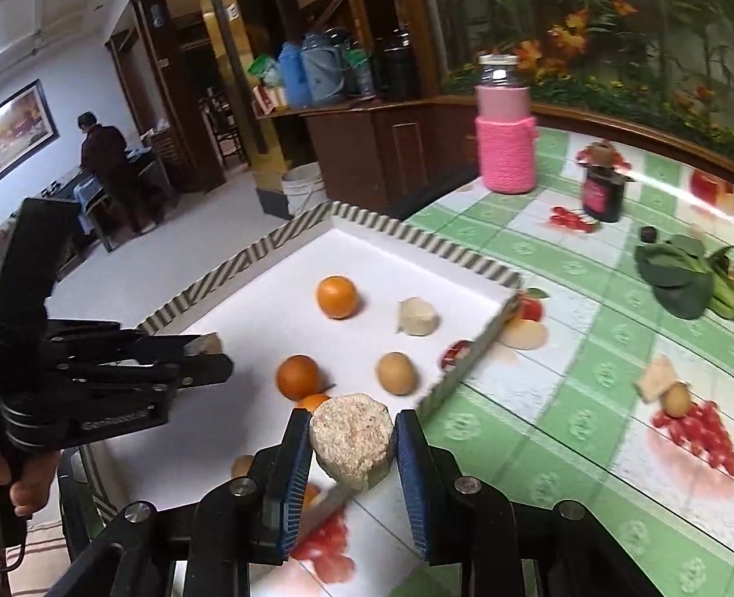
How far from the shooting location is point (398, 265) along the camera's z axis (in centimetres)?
33.1

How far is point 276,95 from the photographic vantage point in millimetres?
1632

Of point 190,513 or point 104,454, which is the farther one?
point 104,454

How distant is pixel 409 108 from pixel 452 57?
0.966 feet

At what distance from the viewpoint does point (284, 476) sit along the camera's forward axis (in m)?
0.079

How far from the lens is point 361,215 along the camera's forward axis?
347 mm

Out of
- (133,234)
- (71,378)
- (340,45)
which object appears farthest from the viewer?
(133,234)

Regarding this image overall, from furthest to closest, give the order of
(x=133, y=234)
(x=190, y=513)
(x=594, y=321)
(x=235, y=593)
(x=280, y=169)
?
(x=133, y=234) > (x=280, y=169) > (x=594, y=321) > (x=190, y=513) > (x=235, y=593)

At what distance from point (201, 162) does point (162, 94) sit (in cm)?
88.6

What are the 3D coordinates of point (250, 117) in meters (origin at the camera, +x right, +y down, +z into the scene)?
(-0.703, -1.143, 1.918)

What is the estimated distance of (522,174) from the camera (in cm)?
41.2

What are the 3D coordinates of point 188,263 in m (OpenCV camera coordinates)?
(-1.188, -0.252, 2.154)

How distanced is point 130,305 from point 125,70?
11.771 ft

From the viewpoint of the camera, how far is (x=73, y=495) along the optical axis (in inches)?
6.76

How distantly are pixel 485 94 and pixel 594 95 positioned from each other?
3.000 ft

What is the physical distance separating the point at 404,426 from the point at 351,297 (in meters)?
0.178

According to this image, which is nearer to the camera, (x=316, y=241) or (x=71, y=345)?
(x=71, y=345)

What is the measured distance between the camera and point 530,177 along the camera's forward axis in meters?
0.421

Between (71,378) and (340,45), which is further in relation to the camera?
(340,45)

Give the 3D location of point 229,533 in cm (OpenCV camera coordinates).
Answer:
(-2.8, 4.7, 5.7)

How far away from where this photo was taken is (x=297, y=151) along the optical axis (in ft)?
6.557

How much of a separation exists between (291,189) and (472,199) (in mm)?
1611

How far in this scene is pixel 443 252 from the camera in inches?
11.65
